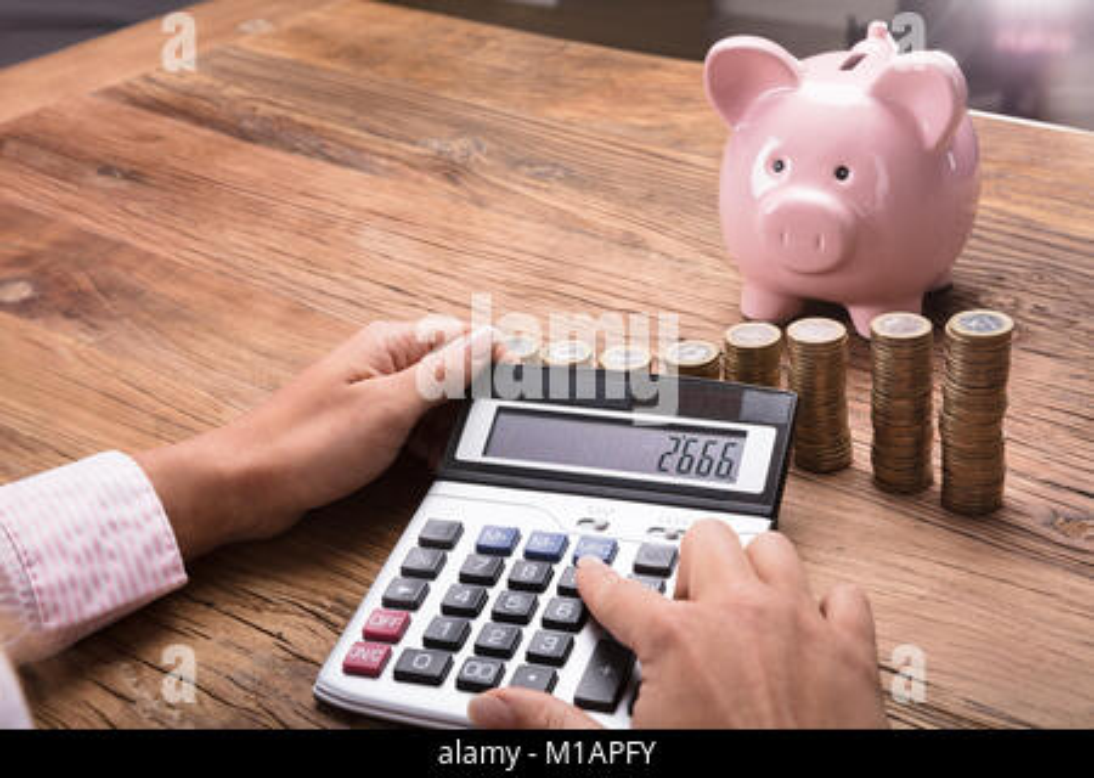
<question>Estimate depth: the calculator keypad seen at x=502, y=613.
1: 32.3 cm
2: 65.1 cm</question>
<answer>2</answer>
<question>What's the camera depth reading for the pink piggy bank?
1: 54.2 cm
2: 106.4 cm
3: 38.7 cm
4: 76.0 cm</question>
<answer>4</answer>
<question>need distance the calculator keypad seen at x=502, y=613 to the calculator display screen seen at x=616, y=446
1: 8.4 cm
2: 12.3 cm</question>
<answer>1</answer>
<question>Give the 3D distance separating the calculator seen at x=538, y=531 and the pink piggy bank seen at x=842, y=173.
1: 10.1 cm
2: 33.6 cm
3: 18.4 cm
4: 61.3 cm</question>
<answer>3</answer>
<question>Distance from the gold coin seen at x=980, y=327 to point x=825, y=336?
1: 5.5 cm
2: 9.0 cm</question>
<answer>1</answer>
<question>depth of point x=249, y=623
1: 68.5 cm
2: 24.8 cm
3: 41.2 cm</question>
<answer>1</answer>
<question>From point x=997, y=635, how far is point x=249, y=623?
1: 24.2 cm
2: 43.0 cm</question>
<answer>1</answer>
